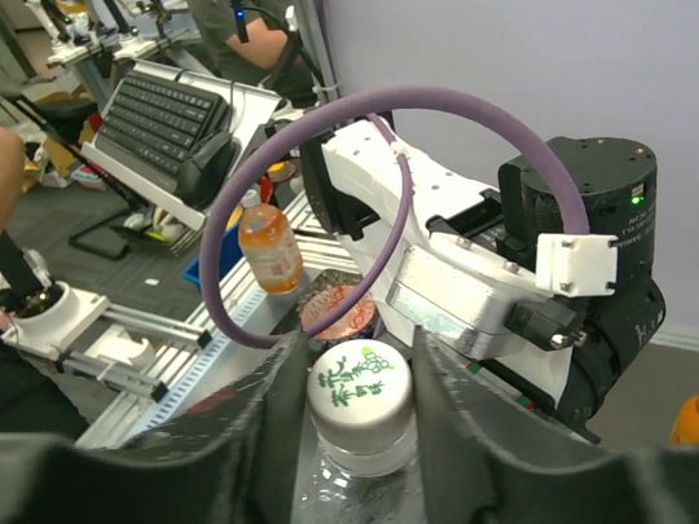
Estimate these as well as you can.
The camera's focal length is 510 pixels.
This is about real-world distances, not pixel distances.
The estimated distance from pixel (496, 276) to pixel (337, 109) is seven centimetres.
Taking pixel (664, 192) as the reference, pixel (66, 256) is farther away by two hundred twenty-one centimetres.
Ranking pixel (1, 47) and pixel (496, 276) by depth, the farther comes out as pixel (1, 47).
The camera depth at pixel (412, 42) is sixty-eight centimetres.
Out of pixel (510, 425) and pixel (337, 109), closest to the camera is pixel (510, 425).
The distance separating pixel (510, 425) and pixel (66, 256) is roughly three hundred twenty centimetres.
